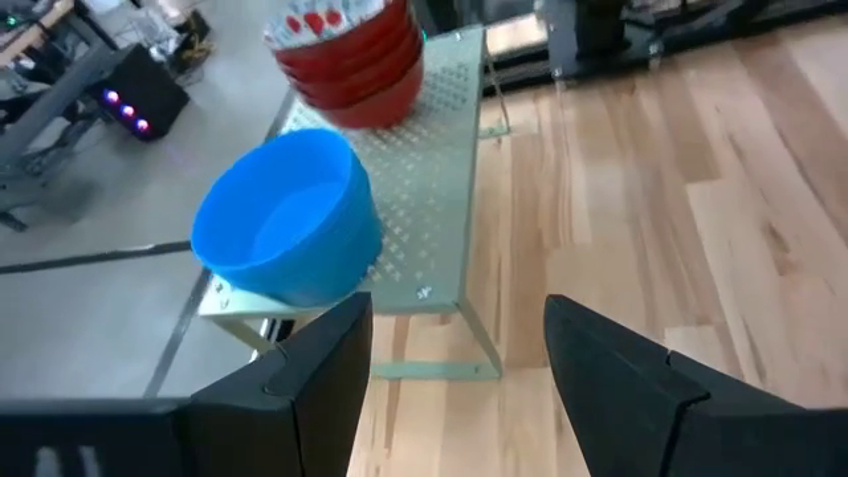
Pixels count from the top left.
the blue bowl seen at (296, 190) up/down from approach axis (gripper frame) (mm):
down: 21
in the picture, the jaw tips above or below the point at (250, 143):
below
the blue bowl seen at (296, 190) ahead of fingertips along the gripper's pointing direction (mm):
232
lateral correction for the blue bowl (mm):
left: 114
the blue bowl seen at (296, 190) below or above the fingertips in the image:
above
